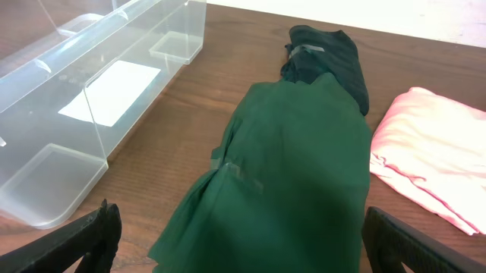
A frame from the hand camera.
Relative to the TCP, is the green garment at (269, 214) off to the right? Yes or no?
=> yes
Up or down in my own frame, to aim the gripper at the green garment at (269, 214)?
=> down
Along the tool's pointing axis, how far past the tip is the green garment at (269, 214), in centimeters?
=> 7.7 cm
